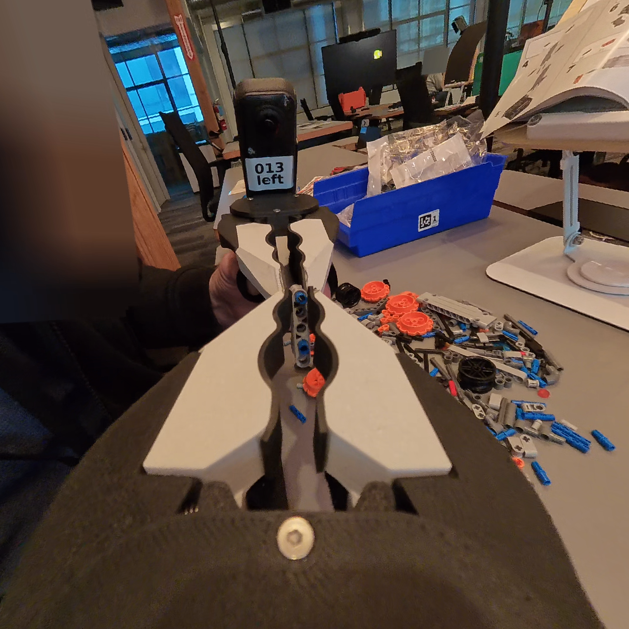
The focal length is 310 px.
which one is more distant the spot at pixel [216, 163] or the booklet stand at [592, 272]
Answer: The spot at pixel [216, 163].
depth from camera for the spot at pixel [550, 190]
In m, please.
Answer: About 0.67 metres.
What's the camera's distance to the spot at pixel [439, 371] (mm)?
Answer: About 316 millimetres.
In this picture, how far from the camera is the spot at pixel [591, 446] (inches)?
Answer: About 9 inches.
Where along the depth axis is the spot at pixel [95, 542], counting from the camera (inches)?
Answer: About 2 inches.
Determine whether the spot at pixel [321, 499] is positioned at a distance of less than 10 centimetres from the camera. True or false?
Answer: False.
